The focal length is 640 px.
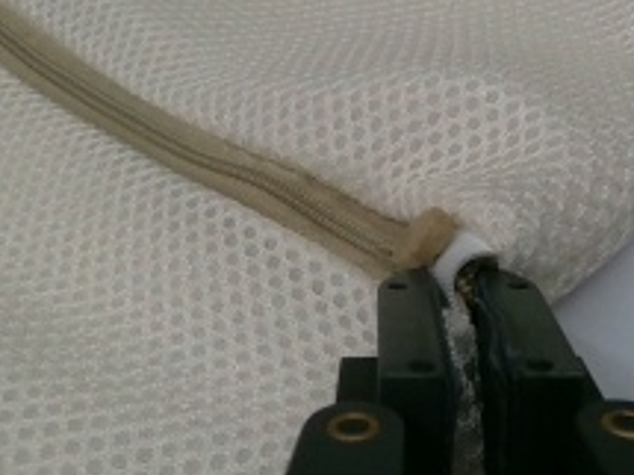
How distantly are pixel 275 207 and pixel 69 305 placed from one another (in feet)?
0.16

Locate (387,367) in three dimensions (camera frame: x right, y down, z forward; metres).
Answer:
(0.008, 0.015, 0.074)

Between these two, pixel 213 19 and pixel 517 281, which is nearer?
pixel 517 281

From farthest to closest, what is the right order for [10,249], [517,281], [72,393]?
[10,249] → [72,393] → [517,281]

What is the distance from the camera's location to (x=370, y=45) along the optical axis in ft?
0.57

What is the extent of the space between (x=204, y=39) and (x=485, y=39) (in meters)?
0.08

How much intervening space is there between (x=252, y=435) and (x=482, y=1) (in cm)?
13.6

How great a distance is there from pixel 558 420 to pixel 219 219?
0.313 ft

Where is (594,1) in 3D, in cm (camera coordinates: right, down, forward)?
(7.7, -6.5, 17.3)

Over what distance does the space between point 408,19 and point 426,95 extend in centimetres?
5.6

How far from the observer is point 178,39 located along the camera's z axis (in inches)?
7.41

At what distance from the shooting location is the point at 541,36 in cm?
16.8

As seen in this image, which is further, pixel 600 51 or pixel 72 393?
pixel 600 51

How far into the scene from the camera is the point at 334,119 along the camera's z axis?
14.4 centimetres

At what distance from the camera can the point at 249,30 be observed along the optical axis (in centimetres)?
18.7

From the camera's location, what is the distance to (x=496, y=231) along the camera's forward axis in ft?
0.34

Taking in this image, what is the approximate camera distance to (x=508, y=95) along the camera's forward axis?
0.420 ft

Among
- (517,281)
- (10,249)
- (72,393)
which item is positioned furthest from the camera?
(10,249)

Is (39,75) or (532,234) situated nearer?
(532,234)

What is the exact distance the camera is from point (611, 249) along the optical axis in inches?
5.14

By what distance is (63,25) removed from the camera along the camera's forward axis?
0.20 m

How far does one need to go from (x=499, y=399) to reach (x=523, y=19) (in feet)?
0.43

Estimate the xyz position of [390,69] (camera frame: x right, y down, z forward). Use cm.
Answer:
(1.8, -3.9, 15.3)
